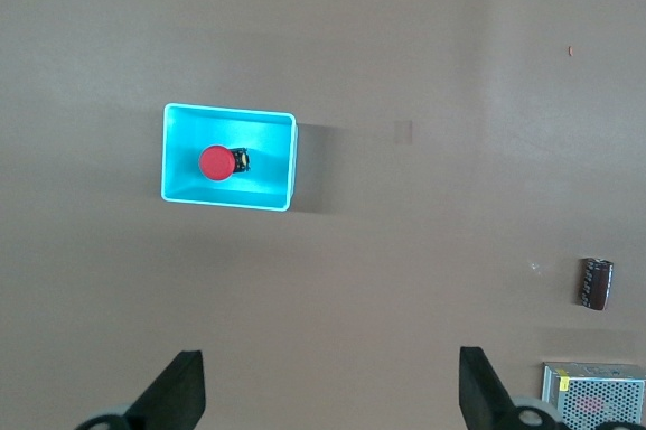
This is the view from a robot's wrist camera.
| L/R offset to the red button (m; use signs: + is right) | -0.149 |
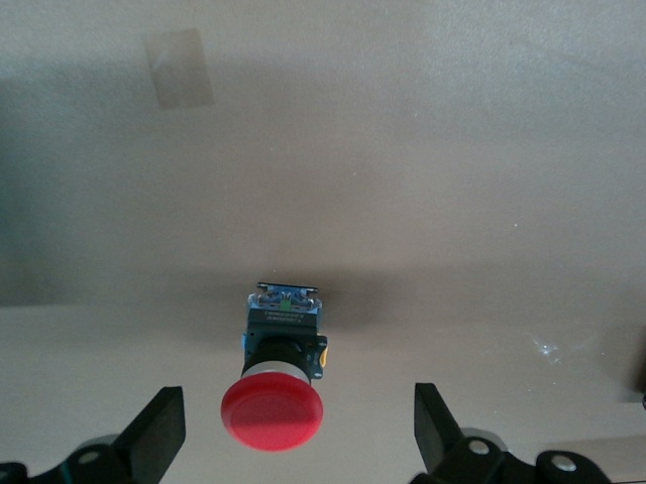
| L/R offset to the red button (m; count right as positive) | -0.009 |
